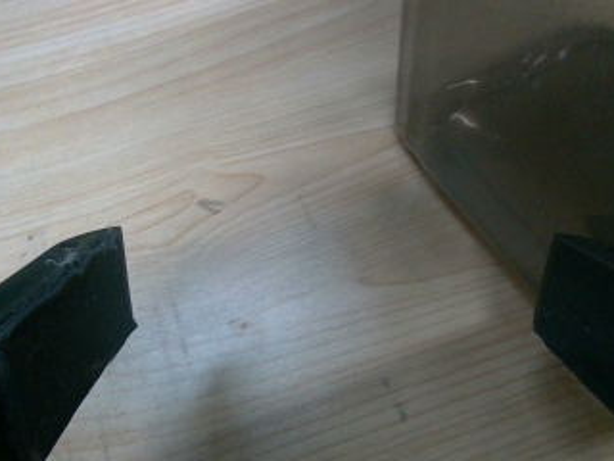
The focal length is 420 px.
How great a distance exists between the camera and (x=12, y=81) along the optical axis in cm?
18.9

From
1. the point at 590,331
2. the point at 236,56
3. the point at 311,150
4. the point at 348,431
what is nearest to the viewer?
the point at 590,331

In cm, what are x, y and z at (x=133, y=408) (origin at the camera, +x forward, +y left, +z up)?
(11.7, 5.0, -5.1)

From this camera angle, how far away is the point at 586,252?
7.8 centimetres

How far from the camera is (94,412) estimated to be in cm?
11.7

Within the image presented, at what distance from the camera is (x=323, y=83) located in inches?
6.98

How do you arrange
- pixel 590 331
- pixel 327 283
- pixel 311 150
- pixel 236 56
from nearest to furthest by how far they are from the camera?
pixel 590 331
pixel 327 283
pixel 311 150
pixel 236 56

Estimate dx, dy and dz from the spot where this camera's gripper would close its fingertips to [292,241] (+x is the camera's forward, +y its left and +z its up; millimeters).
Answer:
(27, 11, 4)

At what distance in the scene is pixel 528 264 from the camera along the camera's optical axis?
0.12 metres

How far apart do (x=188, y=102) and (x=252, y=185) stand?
0.05 metres

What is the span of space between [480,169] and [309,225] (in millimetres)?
62

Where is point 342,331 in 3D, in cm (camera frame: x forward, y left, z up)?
(12.6, -1.1, -3.0)

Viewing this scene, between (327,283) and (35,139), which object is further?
(35,139)

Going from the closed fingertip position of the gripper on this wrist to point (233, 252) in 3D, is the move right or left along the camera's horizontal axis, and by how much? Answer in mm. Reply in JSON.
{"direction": "left", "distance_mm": 31}

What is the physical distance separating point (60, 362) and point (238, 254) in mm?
77

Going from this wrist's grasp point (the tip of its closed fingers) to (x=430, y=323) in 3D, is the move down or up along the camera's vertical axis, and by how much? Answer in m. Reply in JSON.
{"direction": "down", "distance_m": 0.020}

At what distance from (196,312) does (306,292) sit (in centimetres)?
3.5

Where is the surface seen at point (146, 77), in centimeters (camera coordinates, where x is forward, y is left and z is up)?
(18.5, 7.2, 6.9)

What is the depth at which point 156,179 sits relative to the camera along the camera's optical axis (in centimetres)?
15.7

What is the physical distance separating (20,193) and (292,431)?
13.5cm

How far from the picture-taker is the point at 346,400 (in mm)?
116

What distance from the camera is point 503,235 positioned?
12.8 centimetres

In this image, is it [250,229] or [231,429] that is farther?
[250,229]

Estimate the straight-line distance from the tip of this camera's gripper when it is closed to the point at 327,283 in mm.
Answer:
22

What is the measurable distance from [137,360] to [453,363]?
0.306 ft

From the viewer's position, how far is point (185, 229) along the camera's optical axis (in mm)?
145
